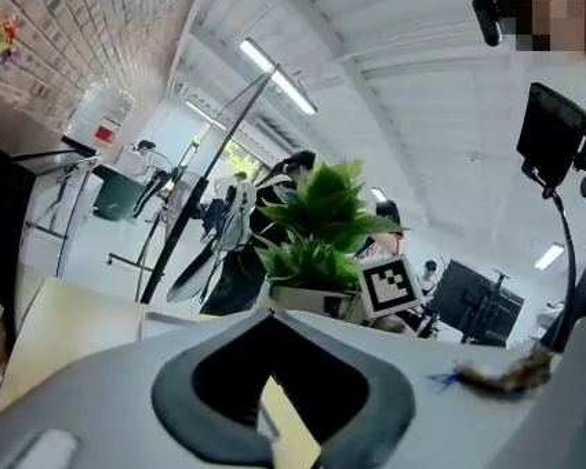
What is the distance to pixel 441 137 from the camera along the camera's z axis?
2053 mm

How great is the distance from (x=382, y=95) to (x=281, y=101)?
1807mm

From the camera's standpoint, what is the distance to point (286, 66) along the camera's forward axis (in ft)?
7.411

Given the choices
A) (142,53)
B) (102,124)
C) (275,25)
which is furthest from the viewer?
(275,25)

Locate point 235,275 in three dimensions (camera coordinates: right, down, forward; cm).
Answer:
(-33.2, 23.9, 118.0)

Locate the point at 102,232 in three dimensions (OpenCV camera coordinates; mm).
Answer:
(-2139, 43, 1864)

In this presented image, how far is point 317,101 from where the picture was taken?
2709 millimetres

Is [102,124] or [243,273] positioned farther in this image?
[243,273]

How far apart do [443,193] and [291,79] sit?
3.181 m

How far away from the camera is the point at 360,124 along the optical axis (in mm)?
2732

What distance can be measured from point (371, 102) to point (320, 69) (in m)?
0.751

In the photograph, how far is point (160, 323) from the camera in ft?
1.643

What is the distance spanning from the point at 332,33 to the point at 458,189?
116.60 inches

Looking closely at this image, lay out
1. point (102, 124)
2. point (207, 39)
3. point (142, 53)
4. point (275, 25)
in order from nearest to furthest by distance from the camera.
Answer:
1. point (102, 124)
2. point (142, 53)
3. point (275, 25)
4. point (207, 39)

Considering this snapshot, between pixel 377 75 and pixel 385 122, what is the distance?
2.203ft

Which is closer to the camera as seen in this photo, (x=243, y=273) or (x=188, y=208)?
(x=188, y=208)

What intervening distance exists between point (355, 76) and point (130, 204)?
3.164 metres

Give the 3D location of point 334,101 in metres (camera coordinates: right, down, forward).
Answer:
(0.592, -1.853, 2.517)

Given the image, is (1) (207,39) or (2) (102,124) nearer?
(2) (102,124)

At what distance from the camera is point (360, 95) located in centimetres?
190.4

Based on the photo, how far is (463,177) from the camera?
244.9cm

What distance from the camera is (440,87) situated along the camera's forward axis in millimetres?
1443

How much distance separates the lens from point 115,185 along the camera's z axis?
1960mm
